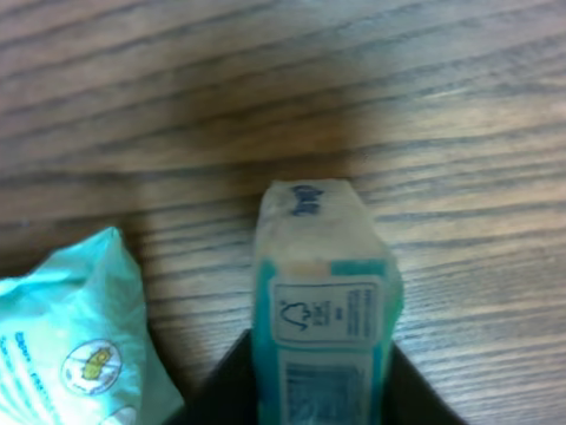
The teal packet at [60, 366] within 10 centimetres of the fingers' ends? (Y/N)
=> Y
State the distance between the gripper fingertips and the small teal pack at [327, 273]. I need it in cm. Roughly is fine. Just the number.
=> 4
